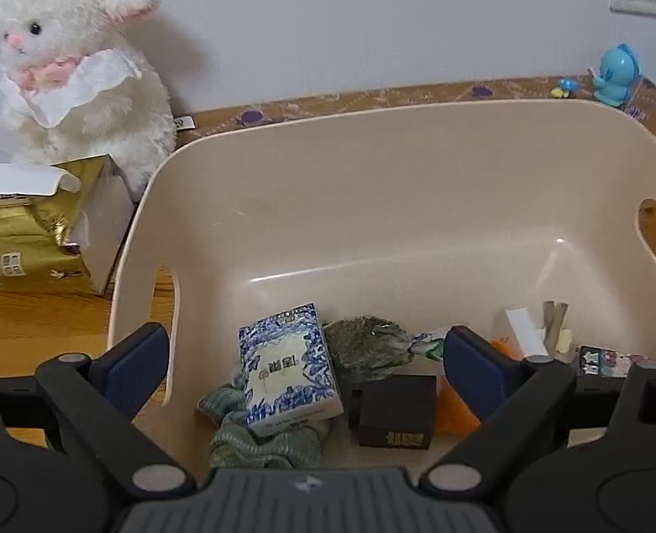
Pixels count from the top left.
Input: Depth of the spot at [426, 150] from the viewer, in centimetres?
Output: Somewhere near 30.2 centimeters.
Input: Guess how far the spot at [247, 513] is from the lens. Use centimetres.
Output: Estimated at 5.7 centimeters.
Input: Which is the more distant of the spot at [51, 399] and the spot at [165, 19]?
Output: The spot at [165, 19] is more distant.
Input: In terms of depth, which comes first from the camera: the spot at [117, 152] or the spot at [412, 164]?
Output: The spot at [412, 164] is nearer.
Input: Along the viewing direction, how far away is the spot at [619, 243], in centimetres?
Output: About 30.4 centimeters.
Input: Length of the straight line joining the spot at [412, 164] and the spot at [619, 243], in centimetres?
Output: Straight line: 15.6 centimeters.
